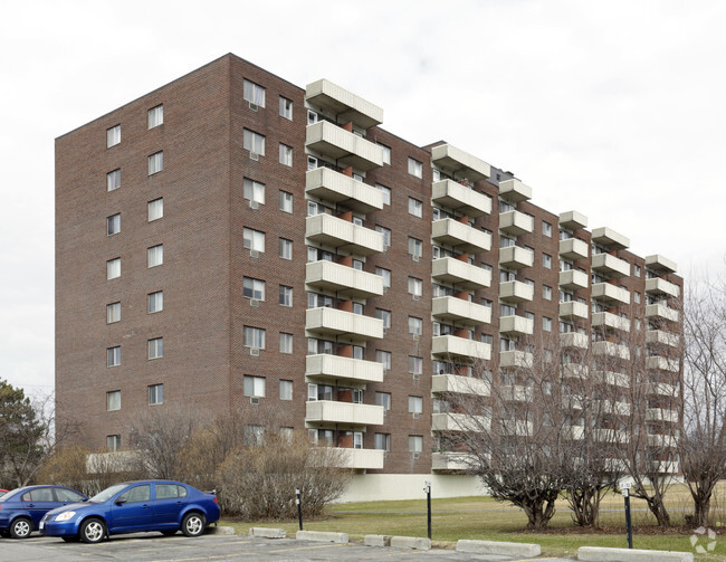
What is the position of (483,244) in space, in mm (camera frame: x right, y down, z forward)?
(8049, -2471, 56938)

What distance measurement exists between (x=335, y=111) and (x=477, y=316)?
16.9 m

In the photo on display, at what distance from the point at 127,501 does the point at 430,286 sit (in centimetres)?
3458

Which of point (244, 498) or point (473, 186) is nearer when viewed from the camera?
point (244, 498)

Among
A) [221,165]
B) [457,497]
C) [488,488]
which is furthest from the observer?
[457,497]

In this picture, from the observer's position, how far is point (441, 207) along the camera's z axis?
56062 mm

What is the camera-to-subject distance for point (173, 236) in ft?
141

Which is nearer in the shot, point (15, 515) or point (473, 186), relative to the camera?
point (15, 515)

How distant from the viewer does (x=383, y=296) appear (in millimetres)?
49656

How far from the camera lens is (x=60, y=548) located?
19.4 metres

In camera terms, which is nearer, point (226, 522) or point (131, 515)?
point (131, 515)

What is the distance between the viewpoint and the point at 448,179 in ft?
181

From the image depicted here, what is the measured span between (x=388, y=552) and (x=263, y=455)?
37.0 ft

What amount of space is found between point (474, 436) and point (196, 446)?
543 inches

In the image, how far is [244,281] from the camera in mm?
41000

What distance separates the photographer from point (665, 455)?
21.4m

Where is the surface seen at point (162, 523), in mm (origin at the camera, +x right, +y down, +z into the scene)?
(-5060, 6117, 21438)

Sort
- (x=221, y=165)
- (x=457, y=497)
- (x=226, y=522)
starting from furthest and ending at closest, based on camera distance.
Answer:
(x=457, y=497)
(x=221, y=165)
(x=226, y=522)

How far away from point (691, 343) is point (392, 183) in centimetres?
3179

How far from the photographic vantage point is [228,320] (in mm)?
39781

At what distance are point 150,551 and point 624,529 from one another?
37.0ft

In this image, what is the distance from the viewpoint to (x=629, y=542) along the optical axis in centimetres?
1520

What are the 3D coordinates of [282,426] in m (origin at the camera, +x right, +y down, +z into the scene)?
(-3.56, 6.38, 37.31)
